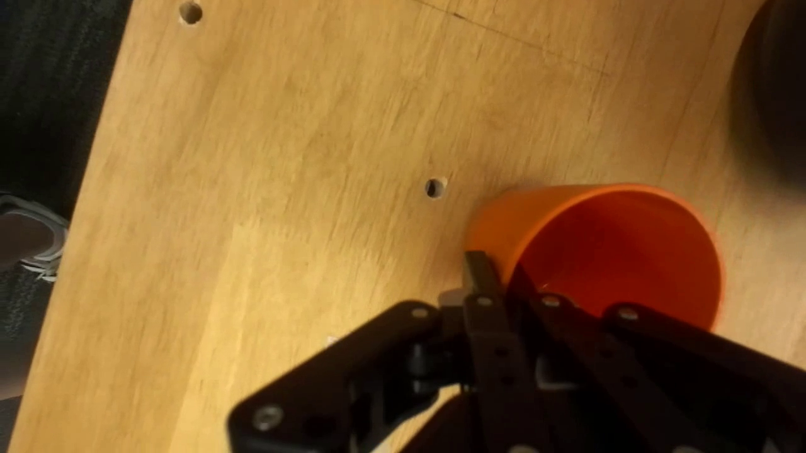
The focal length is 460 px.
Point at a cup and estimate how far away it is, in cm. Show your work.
Location: (620, 239)
Endpoints: (466, 231), (722, 263)
Size in the image = √((722 − 466)² + (263 − 231)²) = 258 px
True size ≈ 10.1 cm
Depth = focal length × true size / size in the image = 460 × 10.1 / 258 = 18.0 cm
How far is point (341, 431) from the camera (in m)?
0.09
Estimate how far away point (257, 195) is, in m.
0.21
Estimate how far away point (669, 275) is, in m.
0.18
